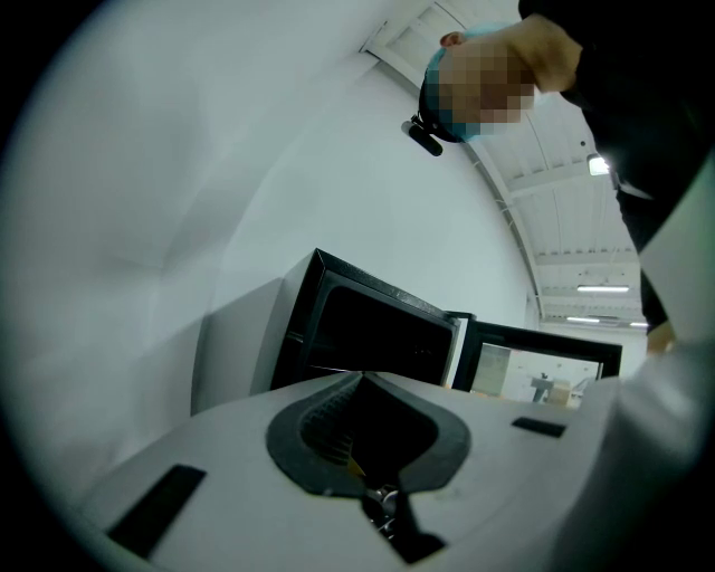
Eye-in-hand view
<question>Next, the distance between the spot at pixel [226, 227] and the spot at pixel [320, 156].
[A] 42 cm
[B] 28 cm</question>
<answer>[A]</answer>
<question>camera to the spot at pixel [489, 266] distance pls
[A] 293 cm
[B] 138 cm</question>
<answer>[B]</answer>
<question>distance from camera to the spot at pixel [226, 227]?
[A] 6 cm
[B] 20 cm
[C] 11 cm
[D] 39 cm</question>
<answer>[D]</answer>
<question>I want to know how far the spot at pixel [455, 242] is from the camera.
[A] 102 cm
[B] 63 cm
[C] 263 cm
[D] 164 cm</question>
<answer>[A]</answer>
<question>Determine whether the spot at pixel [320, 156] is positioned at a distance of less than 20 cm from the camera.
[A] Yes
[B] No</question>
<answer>[B]</answer>
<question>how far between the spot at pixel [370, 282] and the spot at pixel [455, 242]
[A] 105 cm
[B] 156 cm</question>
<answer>[A]</answer>
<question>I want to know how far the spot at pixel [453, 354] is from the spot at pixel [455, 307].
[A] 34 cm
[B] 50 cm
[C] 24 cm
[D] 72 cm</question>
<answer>[D]</answer>
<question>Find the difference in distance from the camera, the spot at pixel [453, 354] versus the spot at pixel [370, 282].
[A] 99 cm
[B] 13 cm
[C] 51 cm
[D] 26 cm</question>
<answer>[B]</answer>
